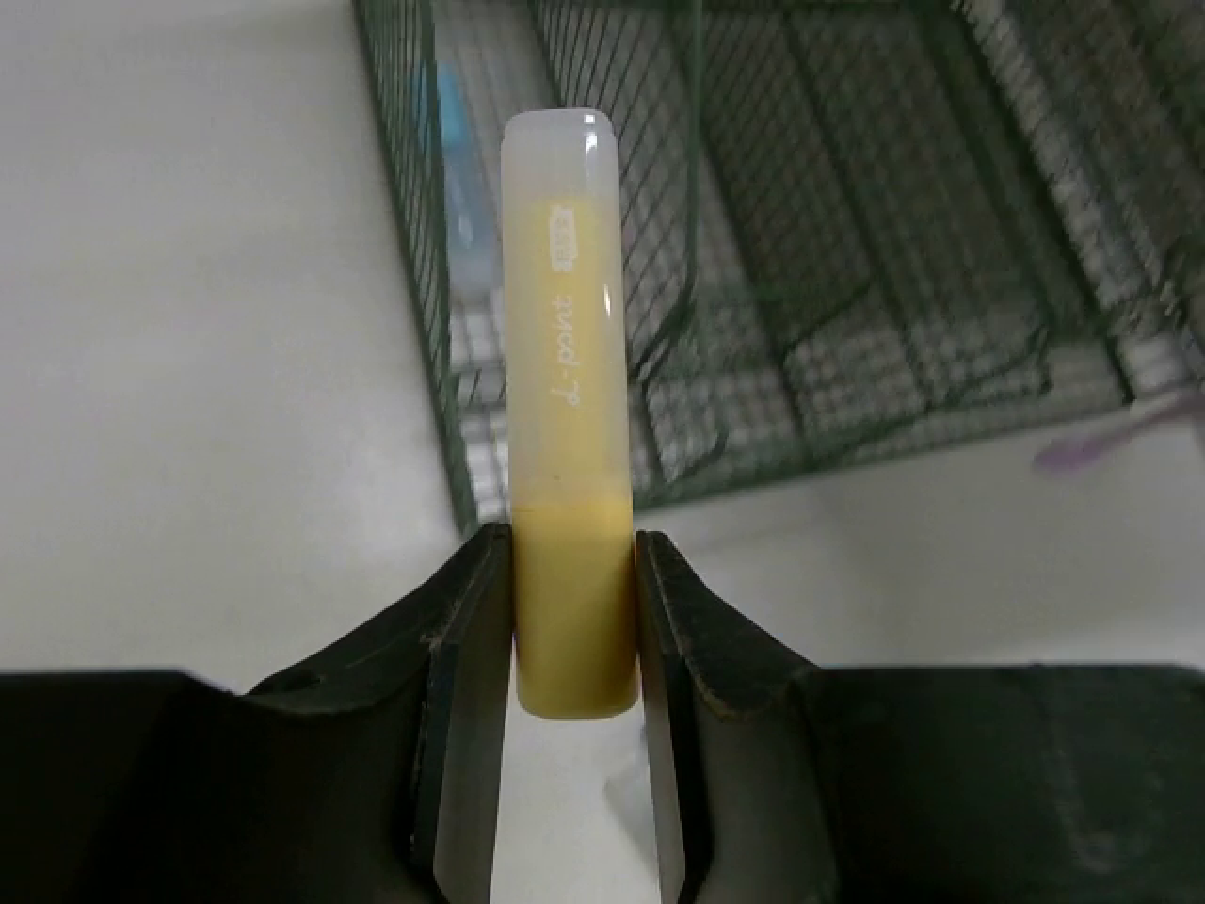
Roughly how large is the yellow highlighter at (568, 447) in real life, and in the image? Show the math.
Physical span ≈ 11.7 cm
Edge pixels: (554, 110), (580, 717)
Apparent span = √((580 - 554)² + (717 - 110)²) = 608 px
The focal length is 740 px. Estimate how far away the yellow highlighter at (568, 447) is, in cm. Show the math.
Depth = focal length × physical span / apparent span = 740 × 11.7 / 608 = 14.2 cm
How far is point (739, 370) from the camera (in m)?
0.37
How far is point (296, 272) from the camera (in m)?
0.33
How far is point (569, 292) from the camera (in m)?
0.14
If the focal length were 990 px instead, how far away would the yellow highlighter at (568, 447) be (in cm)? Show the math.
Depth = focal length × physical span / apparent span = 990 × 11.7 / 608 = 19.1 cm
